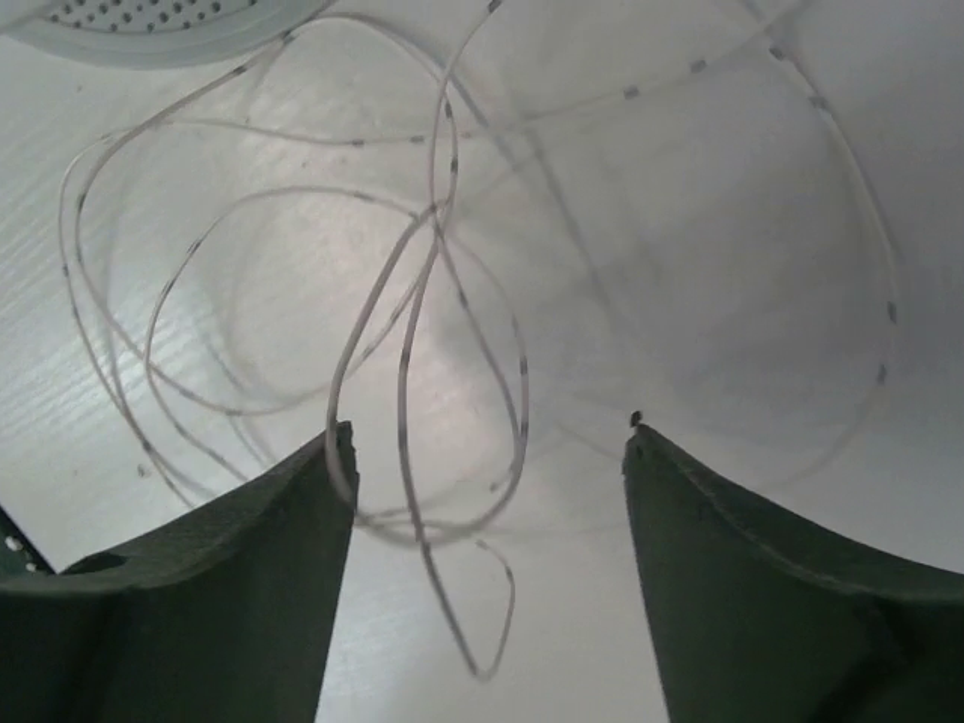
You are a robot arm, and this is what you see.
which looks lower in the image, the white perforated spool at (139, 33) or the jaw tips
the jaw tips

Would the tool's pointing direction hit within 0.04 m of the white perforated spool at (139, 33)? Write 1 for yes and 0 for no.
0

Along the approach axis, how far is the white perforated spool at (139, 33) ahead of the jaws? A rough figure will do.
8 cm

